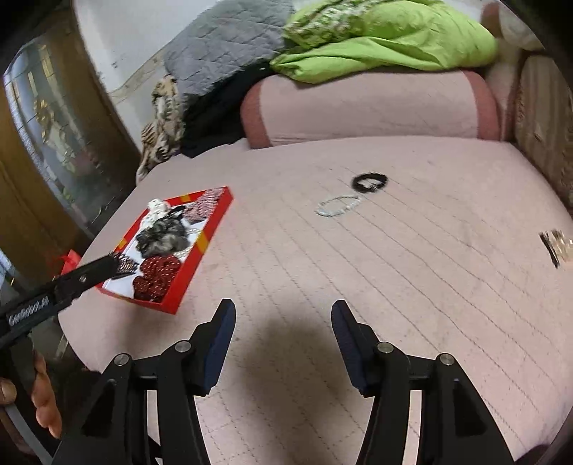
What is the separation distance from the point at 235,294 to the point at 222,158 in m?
0.505

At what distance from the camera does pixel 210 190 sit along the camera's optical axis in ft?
1.316

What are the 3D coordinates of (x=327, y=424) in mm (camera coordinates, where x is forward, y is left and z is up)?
(141, -38, -153)

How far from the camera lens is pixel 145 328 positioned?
26.3 cm

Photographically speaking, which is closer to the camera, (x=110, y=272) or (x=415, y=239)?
(x=110, y=272)

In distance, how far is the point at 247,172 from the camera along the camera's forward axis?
502mm

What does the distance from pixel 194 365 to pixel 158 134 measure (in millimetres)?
978

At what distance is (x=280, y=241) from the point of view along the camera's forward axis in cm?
31.2

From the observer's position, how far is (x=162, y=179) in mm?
688

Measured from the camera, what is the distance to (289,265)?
0.278m

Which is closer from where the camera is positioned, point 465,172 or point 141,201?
point 465,172

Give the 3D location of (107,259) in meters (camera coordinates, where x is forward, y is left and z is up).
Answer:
(0.137, 0.142, -0.010)

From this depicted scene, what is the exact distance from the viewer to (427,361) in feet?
0.213

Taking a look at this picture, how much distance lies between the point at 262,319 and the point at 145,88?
1.303 meters

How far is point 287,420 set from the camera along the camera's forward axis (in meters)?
0.152

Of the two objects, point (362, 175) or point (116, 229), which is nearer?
point (362, 175)

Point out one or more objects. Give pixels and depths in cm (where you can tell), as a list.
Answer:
- glazed wooden door [47, 136]
- black hair tie [369, 181]
- clear beaded bracelet [337, 206]
- small clip [555, 246]
- red-rimmed tray [211, 229]: 36.2 cm

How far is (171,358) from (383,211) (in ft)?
1.011
